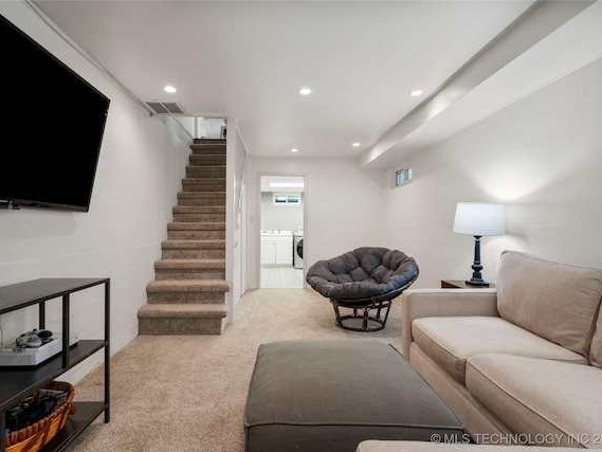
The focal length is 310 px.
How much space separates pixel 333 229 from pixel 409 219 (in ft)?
4.52

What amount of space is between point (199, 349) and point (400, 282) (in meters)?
1.99

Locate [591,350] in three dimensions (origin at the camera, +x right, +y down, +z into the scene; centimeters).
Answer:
(132, 57, 146)

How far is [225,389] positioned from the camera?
6.64ft

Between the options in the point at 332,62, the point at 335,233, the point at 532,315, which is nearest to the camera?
the point at 532,315

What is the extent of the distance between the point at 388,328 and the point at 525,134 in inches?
85.8

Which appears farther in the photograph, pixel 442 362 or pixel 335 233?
pixel 335 233

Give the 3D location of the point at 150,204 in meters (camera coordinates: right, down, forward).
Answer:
(-1.65, -0.23, 3.26)

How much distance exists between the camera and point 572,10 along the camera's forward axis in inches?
60.7

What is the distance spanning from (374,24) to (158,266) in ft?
10.1

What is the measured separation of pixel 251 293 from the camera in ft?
16.1

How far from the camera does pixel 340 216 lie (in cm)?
554

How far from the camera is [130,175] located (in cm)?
277

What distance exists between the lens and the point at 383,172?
5.61 meters

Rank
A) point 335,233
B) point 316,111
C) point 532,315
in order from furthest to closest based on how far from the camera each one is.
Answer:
point 335,233 → point 316,111 → point 532,315

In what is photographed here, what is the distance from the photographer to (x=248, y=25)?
183 centimetres

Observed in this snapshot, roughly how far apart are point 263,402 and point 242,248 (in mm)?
3689

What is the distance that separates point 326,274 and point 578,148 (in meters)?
2.40

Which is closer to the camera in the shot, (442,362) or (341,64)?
(442,362)

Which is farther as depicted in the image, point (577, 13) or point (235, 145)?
point (235, 145)

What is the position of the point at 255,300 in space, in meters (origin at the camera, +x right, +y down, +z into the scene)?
(-0.68, 1.10, 4.52)

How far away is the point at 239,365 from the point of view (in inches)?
93.9

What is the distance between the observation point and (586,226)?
6.55 feet
